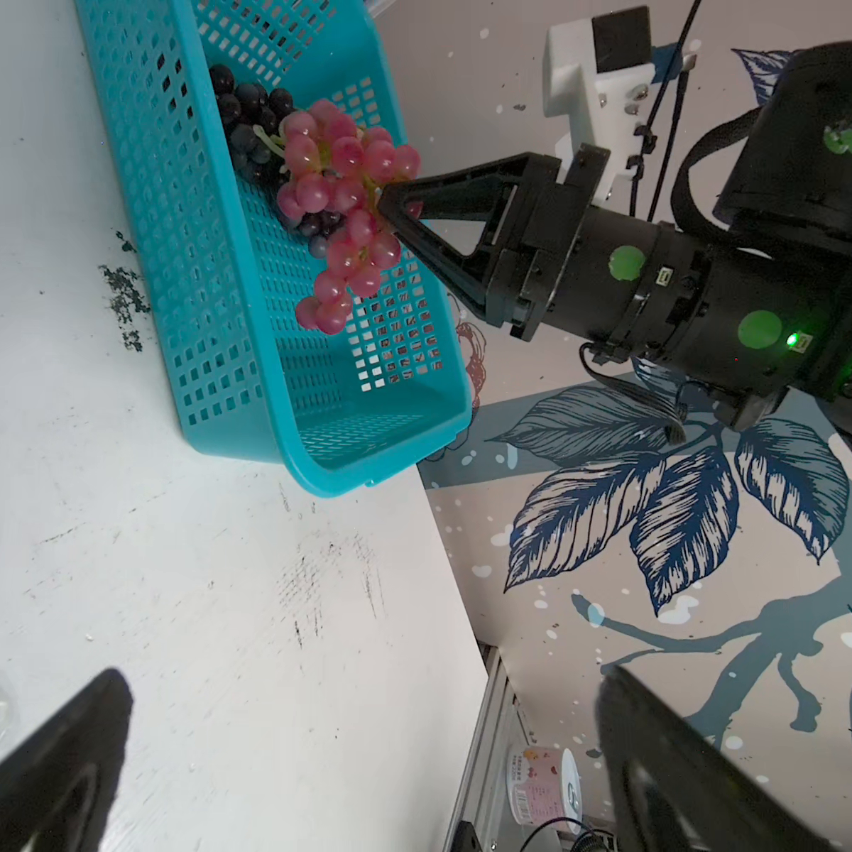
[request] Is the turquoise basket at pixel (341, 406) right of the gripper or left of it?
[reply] The turquoise basket at pixel (341, 406)? left.
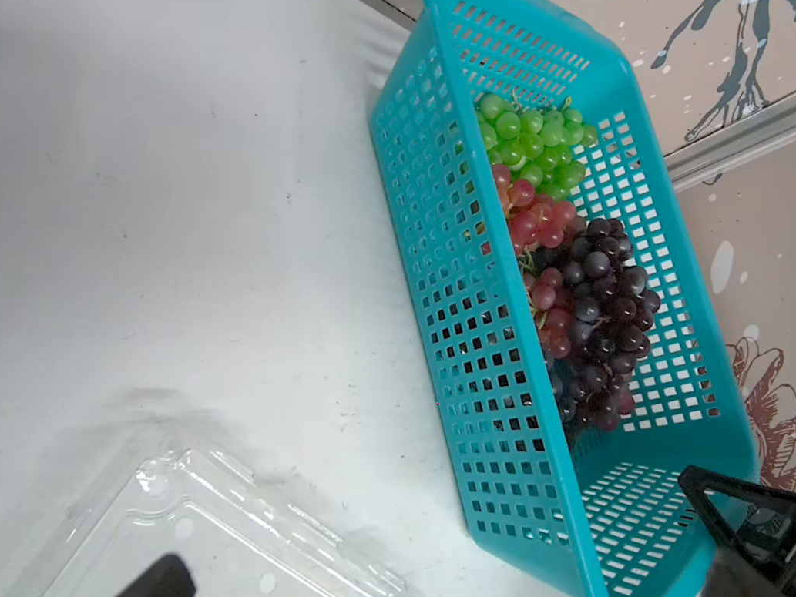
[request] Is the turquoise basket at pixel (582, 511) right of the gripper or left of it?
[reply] The turquoise basket at pixel (582, 511)? right.
